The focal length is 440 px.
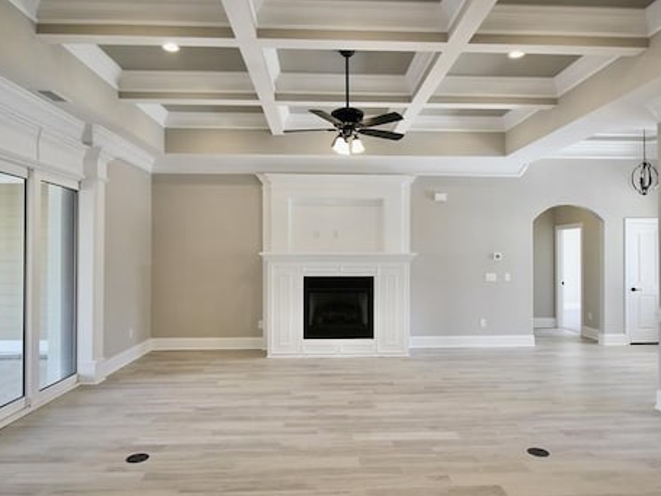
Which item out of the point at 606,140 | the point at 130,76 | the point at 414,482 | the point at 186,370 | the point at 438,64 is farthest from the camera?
the point at 606,140

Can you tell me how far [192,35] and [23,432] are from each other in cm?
334

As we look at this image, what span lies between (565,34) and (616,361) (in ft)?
15.0

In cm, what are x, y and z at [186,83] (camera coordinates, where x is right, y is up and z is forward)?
(-145, 165, 439)

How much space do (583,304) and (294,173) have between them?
556 cm

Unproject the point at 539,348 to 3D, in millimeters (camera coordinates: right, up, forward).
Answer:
(3194, -1531, 6640)

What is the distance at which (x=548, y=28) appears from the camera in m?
3.19

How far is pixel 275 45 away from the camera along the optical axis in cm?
317

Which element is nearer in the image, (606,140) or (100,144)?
(100,144)

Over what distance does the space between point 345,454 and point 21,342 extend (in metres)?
3.09

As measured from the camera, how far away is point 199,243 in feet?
21.4

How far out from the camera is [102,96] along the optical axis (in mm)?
4093

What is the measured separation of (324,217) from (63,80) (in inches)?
153

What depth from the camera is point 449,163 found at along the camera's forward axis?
20.5 ft

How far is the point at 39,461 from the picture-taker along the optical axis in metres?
2.99

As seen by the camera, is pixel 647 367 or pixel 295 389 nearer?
pixel 295 389

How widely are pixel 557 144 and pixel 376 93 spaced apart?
2438 millimetres

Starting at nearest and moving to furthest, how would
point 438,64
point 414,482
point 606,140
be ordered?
point 414,482 → point 438,64 → point 606,140

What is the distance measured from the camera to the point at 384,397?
4352 millimetres

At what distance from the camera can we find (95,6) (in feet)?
9.98

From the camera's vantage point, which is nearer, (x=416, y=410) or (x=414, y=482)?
(x=414, y=482)

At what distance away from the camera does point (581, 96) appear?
418 centimetres

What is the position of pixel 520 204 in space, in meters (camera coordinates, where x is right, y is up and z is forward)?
(2.97, 0.68, 6.78)
